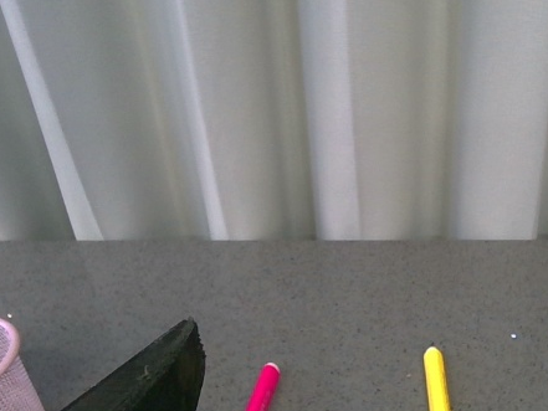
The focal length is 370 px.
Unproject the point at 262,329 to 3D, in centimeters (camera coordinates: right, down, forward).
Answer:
(-1.1, 13.9, 42.1)

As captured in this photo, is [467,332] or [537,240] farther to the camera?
[537,240]

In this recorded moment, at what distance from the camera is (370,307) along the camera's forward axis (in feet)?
1.358

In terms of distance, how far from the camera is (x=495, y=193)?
18.02 inches

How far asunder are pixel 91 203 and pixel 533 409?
0.631 meters

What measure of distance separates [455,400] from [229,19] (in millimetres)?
482

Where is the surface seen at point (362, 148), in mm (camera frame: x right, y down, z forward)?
(118, -77, 484)

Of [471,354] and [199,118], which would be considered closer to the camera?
[471,354]

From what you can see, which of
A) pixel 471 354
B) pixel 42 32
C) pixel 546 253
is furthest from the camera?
pixel 42 32

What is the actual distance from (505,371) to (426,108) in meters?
0.321

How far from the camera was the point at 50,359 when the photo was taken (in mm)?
446

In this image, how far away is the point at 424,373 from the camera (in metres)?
0.323

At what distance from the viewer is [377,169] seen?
1.618 ft

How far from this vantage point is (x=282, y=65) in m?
0.485

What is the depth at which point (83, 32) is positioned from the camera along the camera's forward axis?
517mm

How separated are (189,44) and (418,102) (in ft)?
0.945

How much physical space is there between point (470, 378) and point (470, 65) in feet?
1.164

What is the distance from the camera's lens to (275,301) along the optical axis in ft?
1.501

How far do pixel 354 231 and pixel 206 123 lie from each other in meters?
0.252

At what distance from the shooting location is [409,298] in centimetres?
41.1

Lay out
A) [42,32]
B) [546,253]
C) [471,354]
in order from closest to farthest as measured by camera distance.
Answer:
1. [471,354]
2. [546,253]
3. [42,32]

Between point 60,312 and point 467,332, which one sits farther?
point 60,312

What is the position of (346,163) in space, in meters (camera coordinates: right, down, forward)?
(0.098, -0.058, 0.497)
